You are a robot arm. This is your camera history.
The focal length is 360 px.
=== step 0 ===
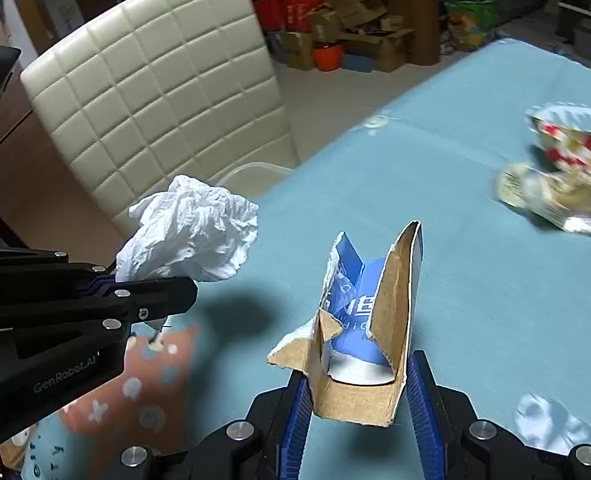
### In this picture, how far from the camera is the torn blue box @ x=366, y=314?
12 centimeters

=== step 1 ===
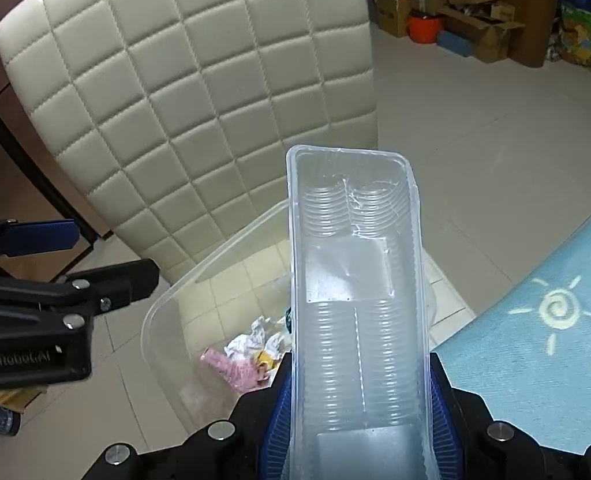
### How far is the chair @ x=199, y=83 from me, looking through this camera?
36 centimeters

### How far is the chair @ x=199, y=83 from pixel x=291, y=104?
11 centimeters

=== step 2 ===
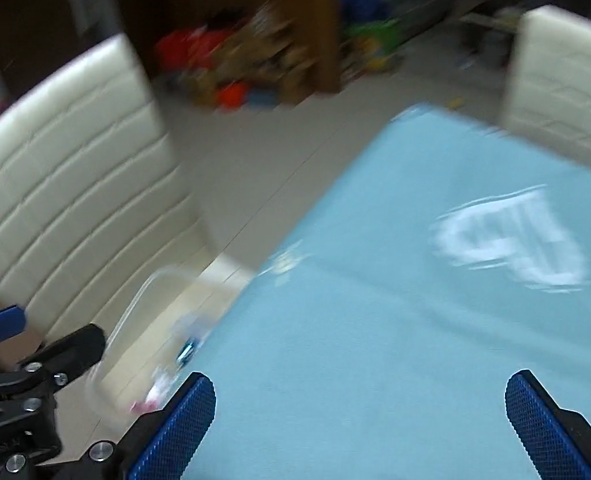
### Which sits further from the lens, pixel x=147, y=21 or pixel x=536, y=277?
pixel x=147, y=21

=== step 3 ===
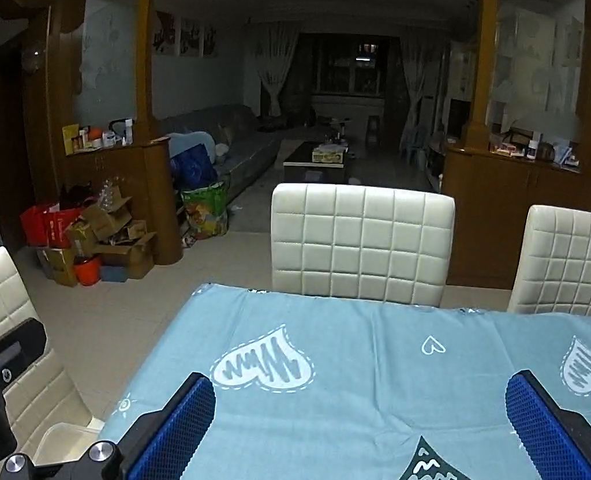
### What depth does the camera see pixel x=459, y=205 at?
191 centimeters

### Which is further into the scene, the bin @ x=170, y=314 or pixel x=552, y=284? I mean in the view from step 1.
the bin @ x=170, y=314

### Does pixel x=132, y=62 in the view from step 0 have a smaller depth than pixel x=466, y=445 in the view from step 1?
no

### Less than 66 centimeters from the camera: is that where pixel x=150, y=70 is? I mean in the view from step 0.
yes

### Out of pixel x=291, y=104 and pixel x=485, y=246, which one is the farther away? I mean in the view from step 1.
pixel x=485, y=246

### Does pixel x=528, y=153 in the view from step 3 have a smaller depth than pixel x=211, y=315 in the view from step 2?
no

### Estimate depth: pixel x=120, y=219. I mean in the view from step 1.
42 centimeters

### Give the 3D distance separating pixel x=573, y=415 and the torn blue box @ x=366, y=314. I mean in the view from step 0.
13 centimeters

